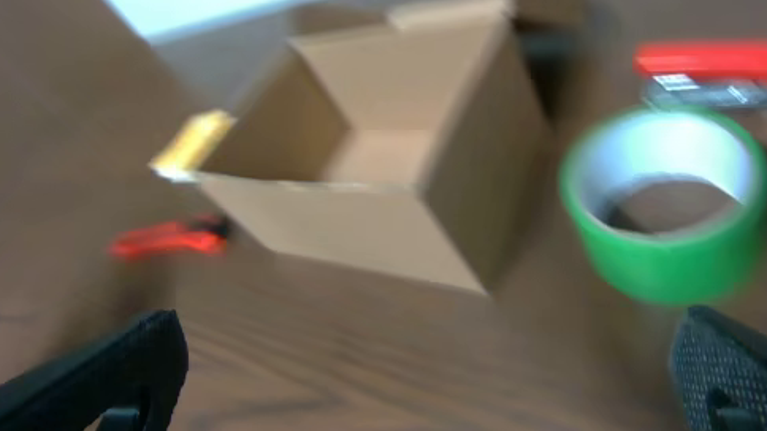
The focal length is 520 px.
Straight-line range from the fingertips to the green-edged tape roll seen at (677, 266): 0.172 m.
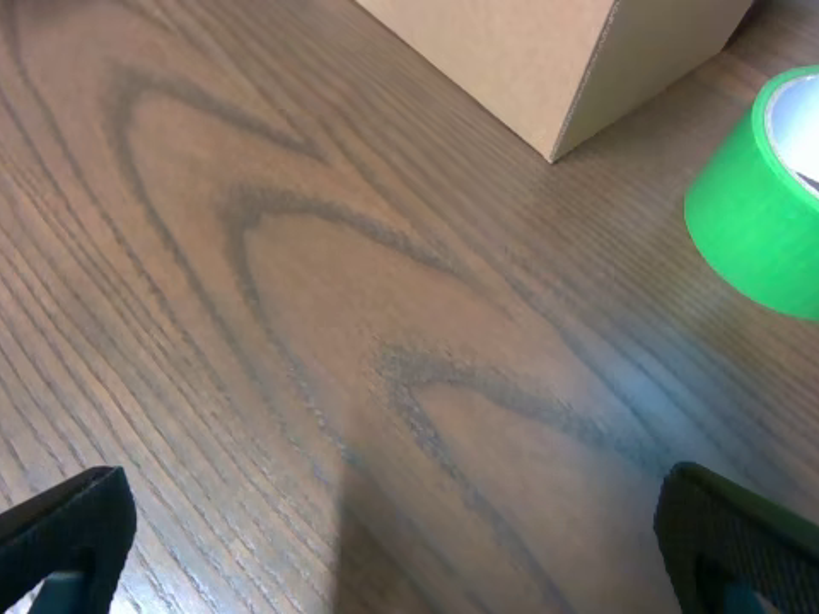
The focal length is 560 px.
Straight-line range from the fingertips to the green-edged tape roll seen at (818, 261): 0.185 m.
